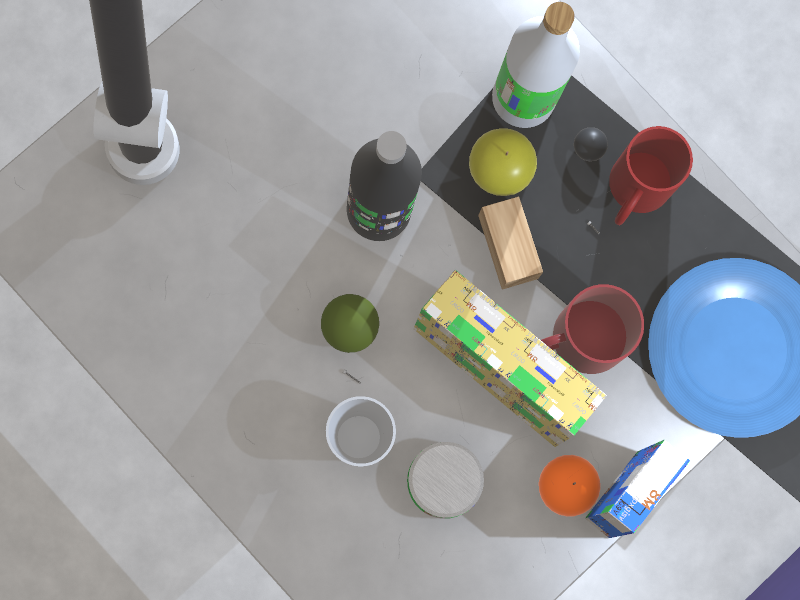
Operator: the depth at the box at pixel (x=637, y=489)?
Robot: Estimated at 6.3 feet.
Operator: In this picture, how far from the camera is the plate at pixel (x=730, y=347)?
Robot: I'd say 6.9 feet.
Operator: Give me the range from the camera to the mug at pixel (x=653, y=167).
Robot: 7.0 feet.
Operator: what's the real distance the plate at pixel (x=730, y=347) to the box at pixel (x=637, y=489)
Robot: approx 0.9 feet
Operator: Could you estimate how far the bottle at pixel (x=537, y=67) is from the camera?
Robot: I'd estimate 6.3 feet.
Operator: Give the depth of the surface at (x=58, y=333) relative to the camera.
Robot: Approximately 6.8 feet.
